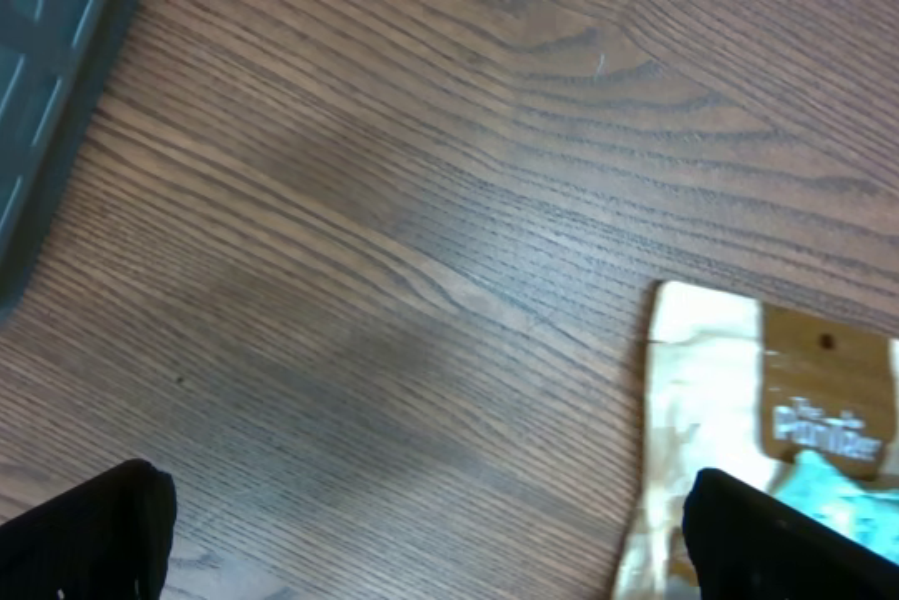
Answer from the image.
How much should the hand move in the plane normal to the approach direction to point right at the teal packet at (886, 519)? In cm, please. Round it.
You'd move 21 cm right and 13 cm down.
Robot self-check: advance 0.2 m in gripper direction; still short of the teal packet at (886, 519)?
Nope
